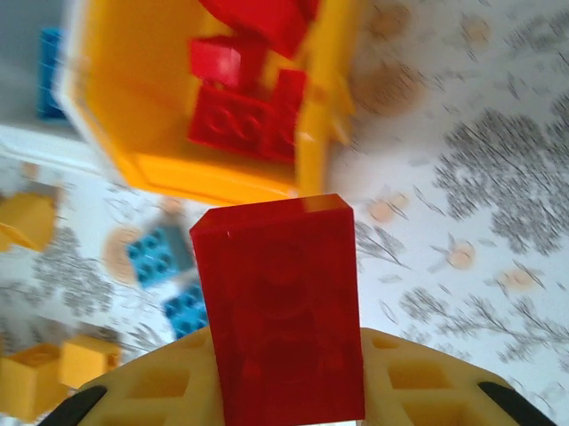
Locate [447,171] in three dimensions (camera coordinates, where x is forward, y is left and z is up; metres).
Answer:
(0.185, -0.086, 0.022)

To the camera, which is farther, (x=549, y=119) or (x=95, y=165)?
(x=95, y=165)

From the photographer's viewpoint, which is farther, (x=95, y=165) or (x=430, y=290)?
(x=95, y=165)

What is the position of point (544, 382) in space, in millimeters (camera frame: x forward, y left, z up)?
(172, -129, -85)

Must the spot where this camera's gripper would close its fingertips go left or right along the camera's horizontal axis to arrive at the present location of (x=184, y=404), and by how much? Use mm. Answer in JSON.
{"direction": "left", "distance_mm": 19}

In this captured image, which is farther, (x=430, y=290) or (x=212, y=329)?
(x=430, y=290)

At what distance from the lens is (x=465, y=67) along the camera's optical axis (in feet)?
0.597

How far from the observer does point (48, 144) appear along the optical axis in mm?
214

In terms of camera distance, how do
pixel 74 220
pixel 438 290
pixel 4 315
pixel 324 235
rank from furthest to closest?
pixel 4 315, pixel 74 220, pixel 438 290, pixel 324 235

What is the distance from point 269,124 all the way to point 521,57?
133mm

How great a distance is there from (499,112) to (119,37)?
0.638 ft

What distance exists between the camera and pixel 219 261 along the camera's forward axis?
0.068 m

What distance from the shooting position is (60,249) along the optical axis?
0.268m

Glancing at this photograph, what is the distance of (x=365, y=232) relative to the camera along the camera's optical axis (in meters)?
0.198

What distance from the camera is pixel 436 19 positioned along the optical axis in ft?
0.610

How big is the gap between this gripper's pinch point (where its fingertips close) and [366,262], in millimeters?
114

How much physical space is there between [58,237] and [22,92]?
107 mm

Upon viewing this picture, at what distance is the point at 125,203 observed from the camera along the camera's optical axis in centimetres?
24.9

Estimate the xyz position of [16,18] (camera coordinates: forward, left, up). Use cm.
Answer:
(22.7, 17.8, 12.8)

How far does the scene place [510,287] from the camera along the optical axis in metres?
0.176

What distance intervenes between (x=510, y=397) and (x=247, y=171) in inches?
5.54

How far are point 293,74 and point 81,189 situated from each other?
186 millimetres

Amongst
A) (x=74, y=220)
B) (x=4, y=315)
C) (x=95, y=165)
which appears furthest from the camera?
(x=4, y=315)

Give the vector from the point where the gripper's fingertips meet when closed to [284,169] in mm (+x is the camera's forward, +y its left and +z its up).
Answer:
(90, 3, 58)

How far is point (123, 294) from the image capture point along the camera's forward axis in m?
0.250

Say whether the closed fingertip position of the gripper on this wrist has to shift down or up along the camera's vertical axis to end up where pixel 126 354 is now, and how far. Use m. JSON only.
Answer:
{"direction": "down", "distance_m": 0.067}

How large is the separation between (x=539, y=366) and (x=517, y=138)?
0.115 m
